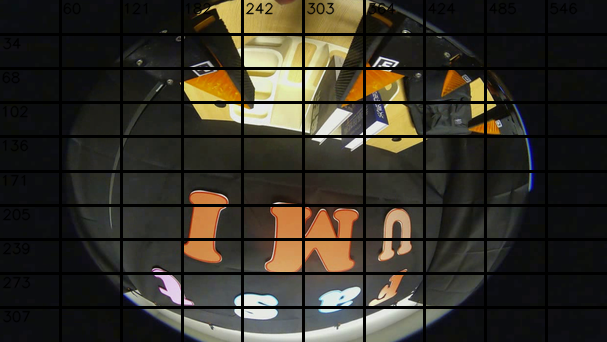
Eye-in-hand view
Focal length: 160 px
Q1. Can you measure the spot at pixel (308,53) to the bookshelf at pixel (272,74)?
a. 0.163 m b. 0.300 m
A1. a

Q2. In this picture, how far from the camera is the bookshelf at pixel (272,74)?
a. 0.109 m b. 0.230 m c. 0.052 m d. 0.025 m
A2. b

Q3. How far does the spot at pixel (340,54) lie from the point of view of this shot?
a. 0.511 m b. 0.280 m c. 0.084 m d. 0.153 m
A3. b

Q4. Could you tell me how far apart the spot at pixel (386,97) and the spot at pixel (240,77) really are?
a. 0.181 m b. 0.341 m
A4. b

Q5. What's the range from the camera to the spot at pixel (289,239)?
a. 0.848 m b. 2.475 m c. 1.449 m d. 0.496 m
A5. d

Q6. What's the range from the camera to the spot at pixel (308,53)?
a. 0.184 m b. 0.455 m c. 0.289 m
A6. c

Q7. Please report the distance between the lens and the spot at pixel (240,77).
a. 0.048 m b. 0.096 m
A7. b

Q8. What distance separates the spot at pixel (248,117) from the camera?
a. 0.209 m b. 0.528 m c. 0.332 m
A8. c

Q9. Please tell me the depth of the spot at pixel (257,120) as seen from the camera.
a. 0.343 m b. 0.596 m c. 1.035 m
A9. a

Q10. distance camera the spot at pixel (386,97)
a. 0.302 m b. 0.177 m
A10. a

